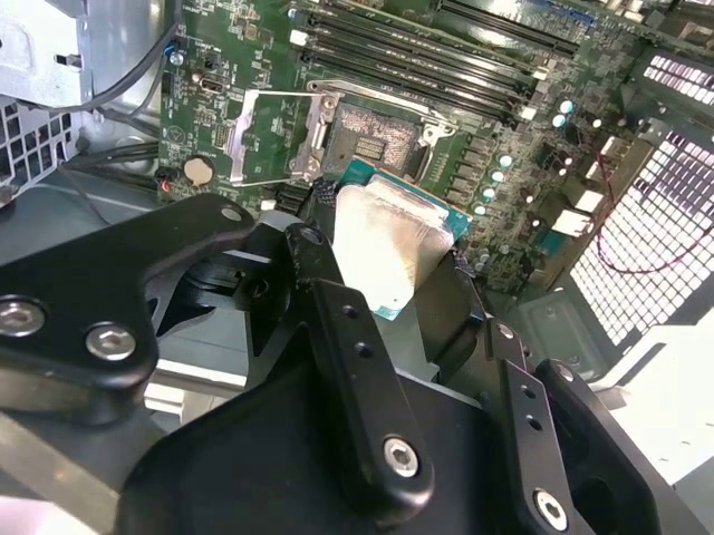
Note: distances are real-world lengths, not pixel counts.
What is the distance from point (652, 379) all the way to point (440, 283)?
0.183m

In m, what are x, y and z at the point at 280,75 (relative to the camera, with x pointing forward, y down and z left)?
(0.282, -0.122, 0.047)

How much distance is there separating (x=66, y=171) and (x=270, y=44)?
0.564 feet

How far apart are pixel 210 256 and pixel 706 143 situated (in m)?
0.266

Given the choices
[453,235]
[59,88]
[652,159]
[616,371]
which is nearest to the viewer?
[453,235]

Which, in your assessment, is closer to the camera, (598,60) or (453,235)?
(453,235)

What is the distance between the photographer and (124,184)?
0.343 meters

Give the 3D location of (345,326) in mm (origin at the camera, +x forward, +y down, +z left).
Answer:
(81, 11, 2)

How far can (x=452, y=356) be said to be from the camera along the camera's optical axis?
4.73 inches

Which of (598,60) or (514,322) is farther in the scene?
(514,322)

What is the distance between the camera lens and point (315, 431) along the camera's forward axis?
6.8 centimetres

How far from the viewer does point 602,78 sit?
0.913 ft

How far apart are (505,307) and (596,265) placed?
77mm

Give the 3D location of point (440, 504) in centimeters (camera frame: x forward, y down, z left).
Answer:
(6.5, 3.5, -1.3)

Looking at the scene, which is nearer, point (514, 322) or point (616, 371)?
point (616, 371)

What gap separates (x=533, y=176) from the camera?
318mm

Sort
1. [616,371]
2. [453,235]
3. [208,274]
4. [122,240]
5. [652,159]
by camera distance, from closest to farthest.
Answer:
[122,240], [208,274], [453,235], [616,371], [652,159]

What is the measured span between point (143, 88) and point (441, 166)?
213 millimetres

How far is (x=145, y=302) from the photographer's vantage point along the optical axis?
0.070m

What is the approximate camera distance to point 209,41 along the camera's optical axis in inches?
10.68

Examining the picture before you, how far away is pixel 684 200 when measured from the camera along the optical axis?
0.784ft

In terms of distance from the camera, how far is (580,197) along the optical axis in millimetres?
297

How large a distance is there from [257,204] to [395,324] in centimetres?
13.7
